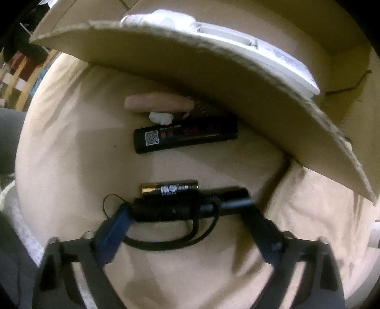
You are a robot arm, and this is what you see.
whats closer to the camera the surface at [107, 251] or the gold-tipped battery at [170, 187]
Tell me briefly.
The closer one is the surface at [107, 251].
Report the depth value at the black cylindrical flashlight at [190, 204]. I need it in inches. Tell me briefly.
Depth: 3.7 in.
I'd like the distance from the camera to the surface at [151, 120]. I need it in inches. Tell me briefly.
It's 4.0 in away.
How far away does the surface at [152, 151] sit from the point where this was shot (inches)? Tell me briefly.
It's about 4.2 in away.
